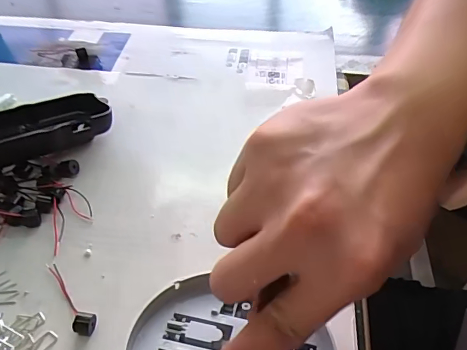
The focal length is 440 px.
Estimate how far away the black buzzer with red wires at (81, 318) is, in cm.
26.5
